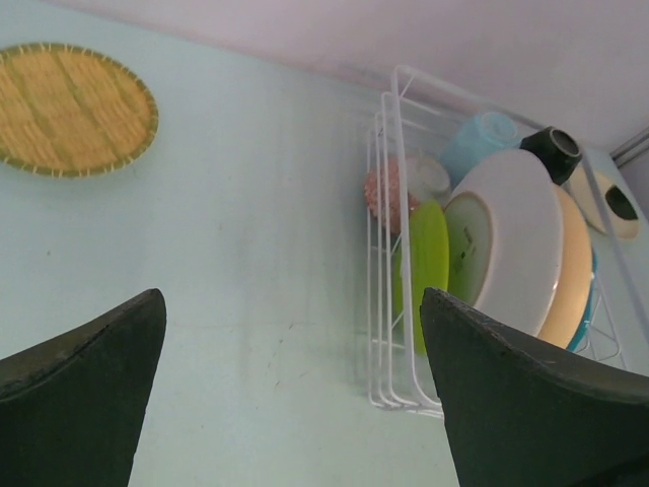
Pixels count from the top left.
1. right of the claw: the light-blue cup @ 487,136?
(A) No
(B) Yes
(B)
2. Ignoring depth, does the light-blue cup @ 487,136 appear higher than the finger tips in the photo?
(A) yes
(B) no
(A)
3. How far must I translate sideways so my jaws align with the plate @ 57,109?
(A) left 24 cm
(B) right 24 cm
(A)
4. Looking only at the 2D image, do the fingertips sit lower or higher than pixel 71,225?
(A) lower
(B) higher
(A)
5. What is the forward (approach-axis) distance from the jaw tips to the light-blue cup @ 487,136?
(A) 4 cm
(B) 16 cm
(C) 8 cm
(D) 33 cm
(D)
